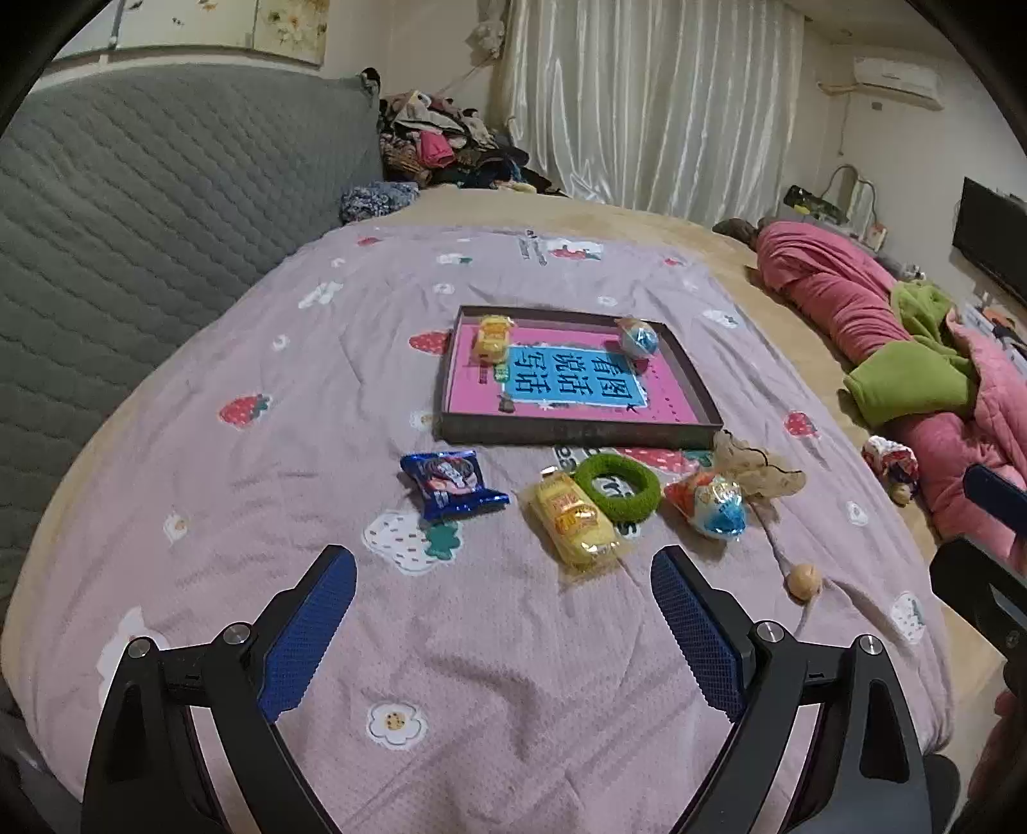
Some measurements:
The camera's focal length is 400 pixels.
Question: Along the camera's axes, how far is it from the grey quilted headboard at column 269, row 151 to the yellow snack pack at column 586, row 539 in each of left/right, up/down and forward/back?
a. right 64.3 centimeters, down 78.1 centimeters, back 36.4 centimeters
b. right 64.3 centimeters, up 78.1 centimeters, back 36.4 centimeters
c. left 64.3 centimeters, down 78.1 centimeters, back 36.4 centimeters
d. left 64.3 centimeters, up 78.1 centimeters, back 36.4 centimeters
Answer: a

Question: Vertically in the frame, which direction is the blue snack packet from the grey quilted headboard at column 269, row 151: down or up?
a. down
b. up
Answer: a

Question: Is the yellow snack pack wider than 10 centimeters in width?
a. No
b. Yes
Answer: a

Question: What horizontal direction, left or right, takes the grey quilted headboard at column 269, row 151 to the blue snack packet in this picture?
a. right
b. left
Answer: a

